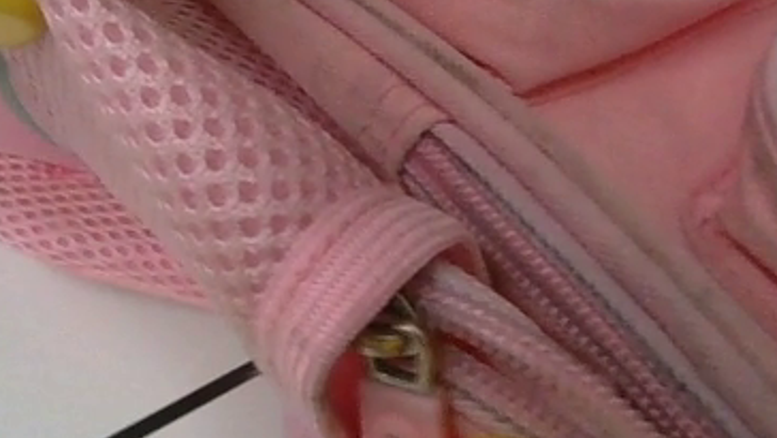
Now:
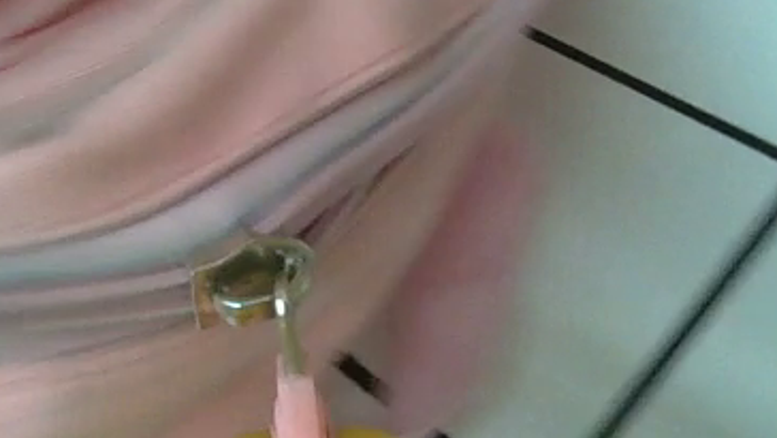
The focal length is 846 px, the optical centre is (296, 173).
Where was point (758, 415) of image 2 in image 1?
out of view
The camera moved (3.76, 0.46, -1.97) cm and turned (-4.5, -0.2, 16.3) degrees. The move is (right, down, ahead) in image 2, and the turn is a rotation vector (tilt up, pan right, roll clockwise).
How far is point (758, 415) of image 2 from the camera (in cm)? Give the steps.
In image 1: out of view, so can't triangulate
Depth by eye ≈ 15.5 cm
